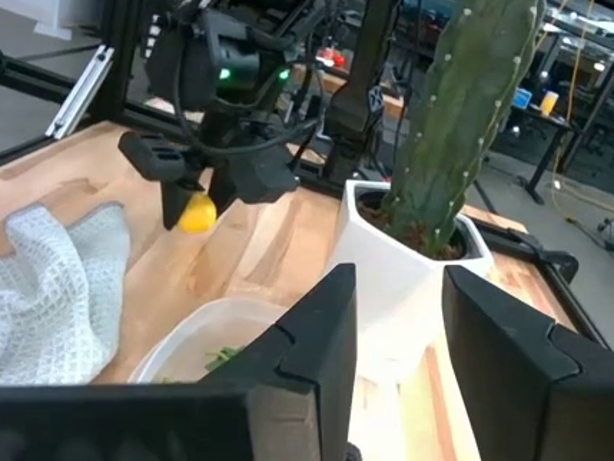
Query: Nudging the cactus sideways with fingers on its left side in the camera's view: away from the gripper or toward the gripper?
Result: away from the gripper
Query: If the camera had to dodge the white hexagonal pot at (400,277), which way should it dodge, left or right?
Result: left
